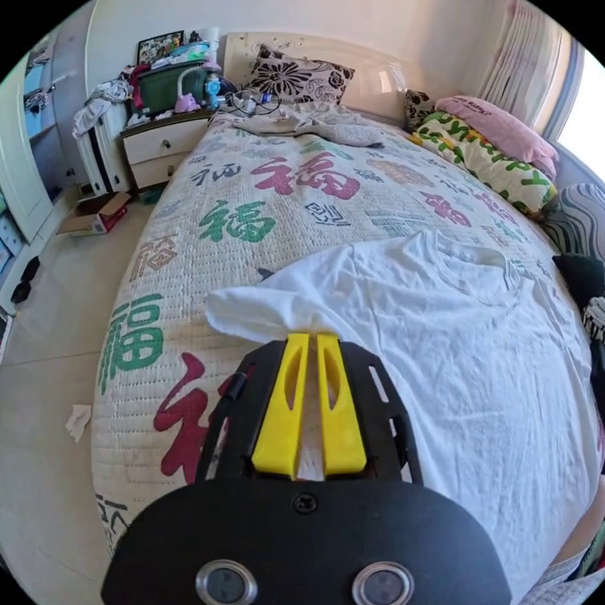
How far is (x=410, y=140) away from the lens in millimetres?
945

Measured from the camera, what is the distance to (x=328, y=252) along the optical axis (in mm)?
252

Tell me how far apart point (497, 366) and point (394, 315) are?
0.146m

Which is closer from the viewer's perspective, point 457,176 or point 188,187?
point 188,187

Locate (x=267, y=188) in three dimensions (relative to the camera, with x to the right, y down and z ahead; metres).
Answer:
(-0.061, -0.197, 0.357)

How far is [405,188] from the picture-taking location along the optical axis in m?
0.441

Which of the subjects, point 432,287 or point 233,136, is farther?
point 233,136

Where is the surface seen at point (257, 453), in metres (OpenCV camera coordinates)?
(-0.015, 0.047, 0.058)

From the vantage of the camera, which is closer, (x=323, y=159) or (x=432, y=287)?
(x=432, y=287)

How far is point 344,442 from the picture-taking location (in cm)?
6.1

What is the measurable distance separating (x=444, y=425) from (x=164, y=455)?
9.15 inches

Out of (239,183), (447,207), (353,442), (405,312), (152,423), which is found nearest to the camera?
(353,442)

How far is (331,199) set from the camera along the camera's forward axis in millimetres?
349

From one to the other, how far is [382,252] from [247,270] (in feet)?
0.546

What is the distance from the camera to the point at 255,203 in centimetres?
32.3

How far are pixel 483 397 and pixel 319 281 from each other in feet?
0.695

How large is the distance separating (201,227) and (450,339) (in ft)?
1.113

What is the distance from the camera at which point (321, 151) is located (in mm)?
479

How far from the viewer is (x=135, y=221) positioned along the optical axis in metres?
1.032

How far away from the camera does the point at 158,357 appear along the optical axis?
168mm

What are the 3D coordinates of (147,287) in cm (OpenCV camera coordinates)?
(-17.7, -2.1, 21.9)

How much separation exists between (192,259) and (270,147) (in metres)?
0.482

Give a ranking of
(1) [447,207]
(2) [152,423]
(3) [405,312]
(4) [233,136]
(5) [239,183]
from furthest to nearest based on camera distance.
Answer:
(4) [233,136]
(1) [447,207]
(5) [239,183]
(3) [405,312]
(2) [152,423]
